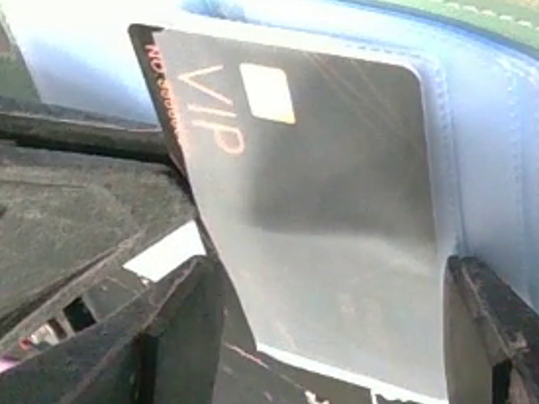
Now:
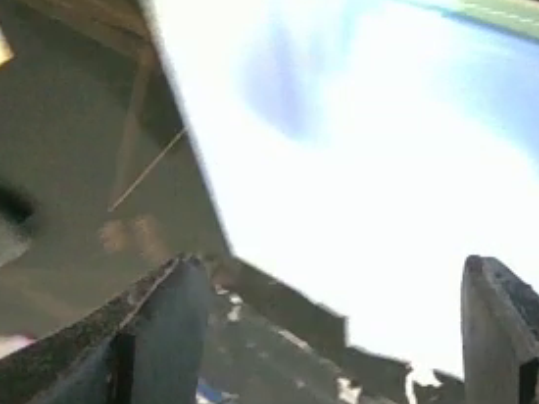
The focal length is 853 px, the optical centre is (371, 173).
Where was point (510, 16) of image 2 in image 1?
out of view
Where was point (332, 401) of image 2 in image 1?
out of view
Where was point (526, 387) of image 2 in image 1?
on the gripper
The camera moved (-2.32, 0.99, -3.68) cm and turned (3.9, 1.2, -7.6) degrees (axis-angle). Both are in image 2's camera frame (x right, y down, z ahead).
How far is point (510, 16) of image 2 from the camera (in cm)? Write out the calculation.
Same point in image 1: out of view, so can't triangulate
Depth by eye ≈ 16.2 cm
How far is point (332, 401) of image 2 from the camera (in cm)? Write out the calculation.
Same point in image 1: out of view, so can't triangulate
Depth by eye ≈ 28.8 cm
